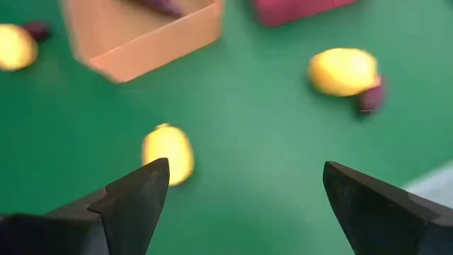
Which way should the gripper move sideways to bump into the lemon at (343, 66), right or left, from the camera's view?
Right.
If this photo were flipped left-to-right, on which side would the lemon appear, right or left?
Left.
